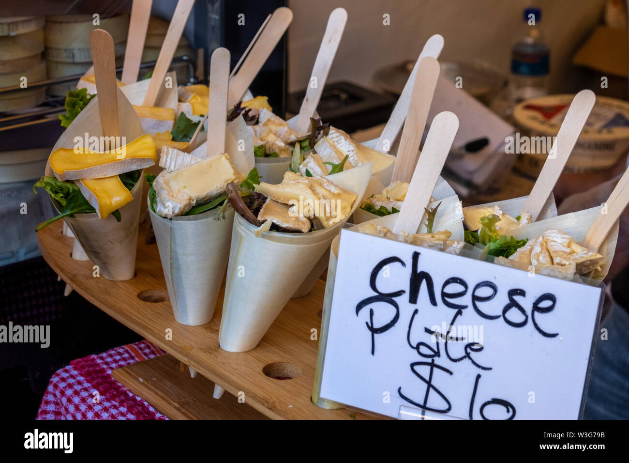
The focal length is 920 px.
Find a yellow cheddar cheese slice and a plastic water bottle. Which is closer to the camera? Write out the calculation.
Yellow cheddar cheese slice: pixel (104, 160), depth ≈ 77.2 cm
Plastic water bottle: pixel (530, 59), depth ≈ 178.4 cm
Depths: 77.2 < 178.4
Closer to the camera: yellow cheddar cheese slice
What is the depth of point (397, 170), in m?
0.81
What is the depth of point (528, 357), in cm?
64.1
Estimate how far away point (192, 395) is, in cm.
78.9
